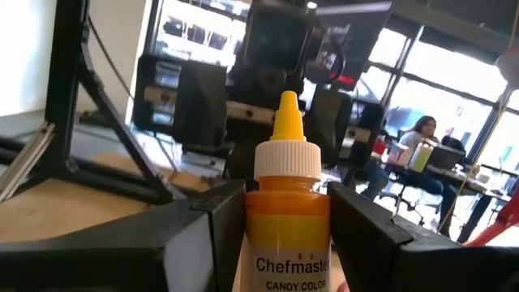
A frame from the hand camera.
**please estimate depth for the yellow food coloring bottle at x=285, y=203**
About 3.4 inches.

